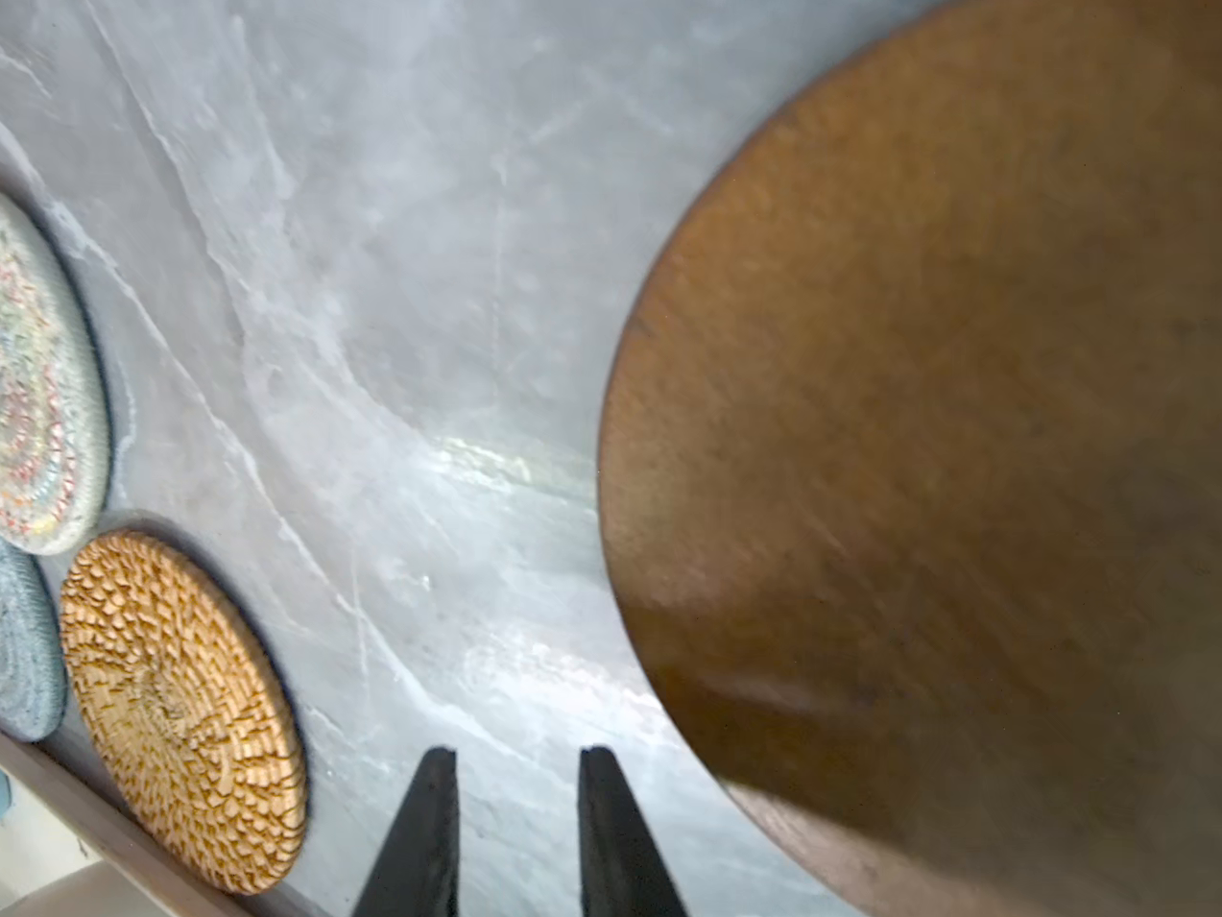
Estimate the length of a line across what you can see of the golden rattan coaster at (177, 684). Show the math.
Physical span ≈ 10.4 cm
Edges: (99, 537), (273, 886)
Span in the image = √((273 − 99)² + (886 − 537)²) = 390 px
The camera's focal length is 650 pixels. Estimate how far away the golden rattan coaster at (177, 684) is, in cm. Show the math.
Distance from the camera = focal length × physical span / span in the image = 650 × 10.4 / 390 = 17.3 cm
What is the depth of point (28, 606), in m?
0.222
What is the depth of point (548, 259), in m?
0.102
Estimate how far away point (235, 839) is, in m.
0.185
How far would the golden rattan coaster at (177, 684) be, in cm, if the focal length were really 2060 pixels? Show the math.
Distance from the camera = focal length × physical span / span in the image = 2060 × 10.4 / 390 = 54.9 cm
